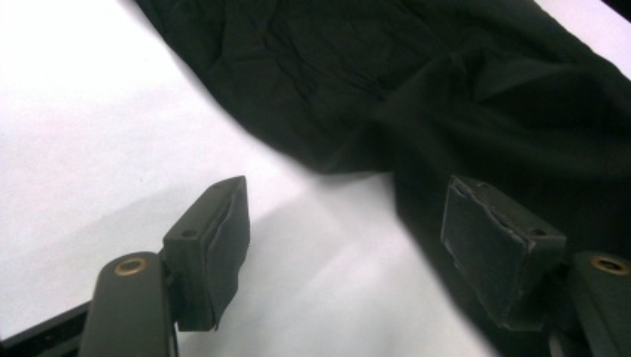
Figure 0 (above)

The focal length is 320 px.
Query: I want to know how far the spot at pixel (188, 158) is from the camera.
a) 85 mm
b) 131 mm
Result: b) 131 mm
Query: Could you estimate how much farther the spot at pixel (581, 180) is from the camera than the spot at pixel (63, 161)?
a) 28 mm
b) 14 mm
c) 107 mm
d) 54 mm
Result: d) 54 mm
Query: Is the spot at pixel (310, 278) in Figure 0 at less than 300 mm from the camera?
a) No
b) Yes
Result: b) Yes
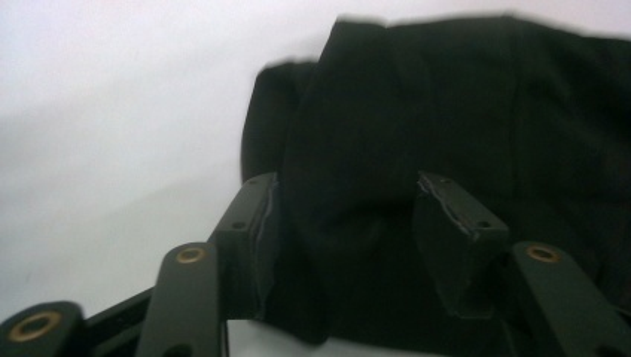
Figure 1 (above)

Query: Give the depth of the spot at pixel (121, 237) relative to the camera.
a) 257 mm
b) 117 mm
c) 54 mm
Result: b) 117 mm
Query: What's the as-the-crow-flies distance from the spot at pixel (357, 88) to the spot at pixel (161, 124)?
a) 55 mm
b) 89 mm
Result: b) 89 mm
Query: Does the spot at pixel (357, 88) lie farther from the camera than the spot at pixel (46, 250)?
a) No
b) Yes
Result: b) Yes
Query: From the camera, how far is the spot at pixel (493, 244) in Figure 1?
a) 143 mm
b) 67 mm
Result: b) 67 mm
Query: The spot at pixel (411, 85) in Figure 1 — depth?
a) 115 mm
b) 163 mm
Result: b) 163 mm
